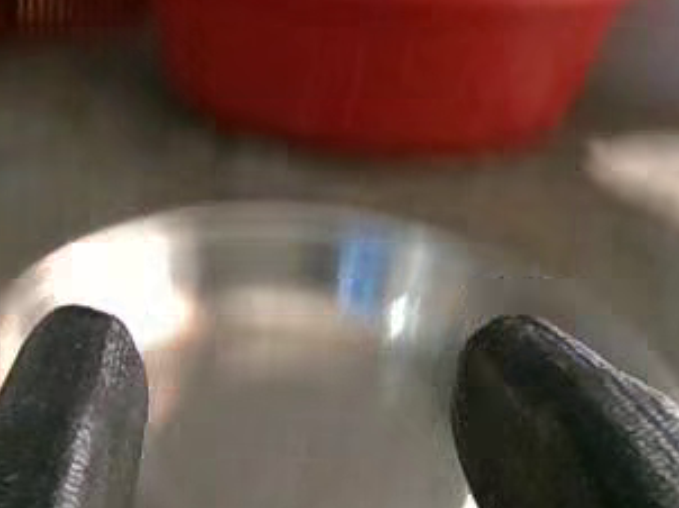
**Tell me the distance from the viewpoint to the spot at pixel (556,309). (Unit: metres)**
0.319 m

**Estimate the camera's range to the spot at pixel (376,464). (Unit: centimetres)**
24.0 cm

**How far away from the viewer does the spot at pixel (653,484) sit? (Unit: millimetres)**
70 mm

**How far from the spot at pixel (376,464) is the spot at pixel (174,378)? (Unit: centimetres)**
6.2 cm

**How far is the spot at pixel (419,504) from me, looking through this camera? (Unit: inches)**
9.0 in

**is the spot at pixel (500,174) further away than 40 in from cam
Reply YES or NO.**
NO

